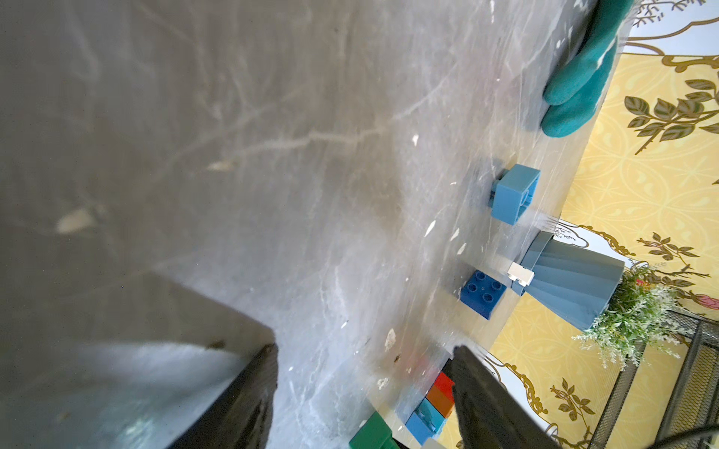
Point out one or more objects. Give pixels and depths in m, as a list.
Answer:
- dark blue brick (482, 292): 0.252 m
- light blue brick (513, 194): 0.187 m

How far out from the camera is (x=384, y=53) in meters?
0.080

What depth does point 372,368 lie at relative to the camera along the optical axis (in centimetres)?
17.3

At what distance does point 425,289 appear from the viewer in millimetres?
186

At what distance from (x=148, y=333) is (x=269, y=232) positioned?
0.037 metres

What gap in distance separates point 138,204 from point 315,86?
49mm

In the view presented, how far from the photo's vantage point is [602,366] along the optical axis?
668mm

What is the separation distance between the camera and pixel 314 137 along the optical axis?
0.244ft

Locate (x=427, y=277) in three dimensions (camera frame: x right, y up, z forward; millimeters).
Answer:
(47, -40, 178)

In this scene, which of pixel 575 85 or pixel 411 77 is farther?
pixel 575 85

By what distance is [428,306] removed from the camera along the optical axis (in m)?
0.205

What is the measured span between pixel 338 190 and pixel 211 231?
0.134ft

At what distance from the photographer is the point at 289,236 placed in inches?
3.22

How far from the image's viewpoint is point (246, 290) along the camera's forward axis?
0.079 m

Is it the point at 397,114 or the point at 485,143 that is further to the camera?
the point at 485,143

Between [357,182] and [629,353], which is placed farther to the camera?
[629,353]

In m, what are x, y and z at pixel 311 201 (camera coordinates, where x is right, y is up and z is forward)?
(-0.016, 0.005, 0.083)

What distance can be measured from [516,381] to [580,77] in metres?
0.801
